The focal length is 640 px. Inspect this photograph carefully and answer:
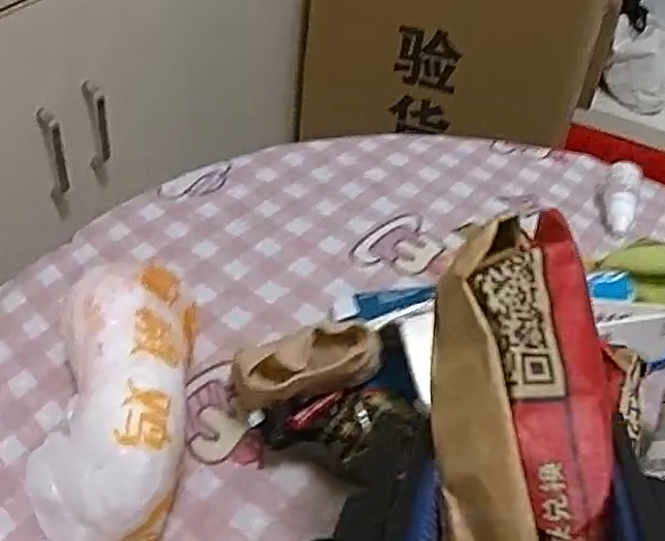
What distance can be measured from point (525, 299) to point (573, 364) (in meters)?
0.01

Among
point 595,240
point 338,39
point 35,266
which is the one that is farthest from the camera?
point 338,39

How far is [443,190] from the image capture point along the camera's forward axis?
385 millimetres

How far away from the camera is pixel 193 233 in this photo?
0.34 m

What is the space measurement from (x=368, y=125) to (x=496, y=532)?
1.01 m

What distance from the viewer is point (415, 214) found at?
0.36 meters

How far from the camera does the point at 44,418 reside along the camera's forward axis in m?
0.25

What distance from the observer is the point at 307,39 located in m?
1.01

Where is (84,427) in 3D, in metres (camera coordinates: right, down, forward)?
(-0.086, 0.050, 0.198)

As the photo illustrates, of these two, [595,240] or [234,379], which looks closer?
[234,379]

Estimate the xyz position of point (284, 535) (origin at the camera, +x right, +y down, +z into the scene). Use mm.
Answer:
(-21, 93, 214)

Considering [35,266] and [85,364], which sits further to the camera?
[35,266]

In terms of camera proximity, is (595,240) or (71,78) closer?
(595,240)

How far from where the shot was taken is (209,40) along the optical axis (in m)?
0.81

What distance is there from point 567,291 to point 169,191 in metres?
0.31

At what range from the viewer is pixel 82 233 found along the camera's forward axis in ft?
1.11

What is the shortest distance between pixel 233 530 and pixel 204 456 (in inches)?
1.32

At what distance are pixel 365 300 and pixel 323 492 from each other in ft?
0.33

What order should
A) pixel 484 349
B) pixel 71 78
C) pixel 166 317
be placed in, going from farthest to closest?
pixel 71 78 > pixel 166 317 > pixel 484 349

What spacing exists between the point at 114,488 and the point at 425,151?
306mm

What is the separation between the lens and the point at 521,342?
3.91 inches

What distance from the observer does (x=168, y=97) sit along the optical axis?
78.6 centimetres

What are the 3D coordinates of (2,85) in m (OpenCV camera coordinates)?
(-0.328, -0.169, 0.534)
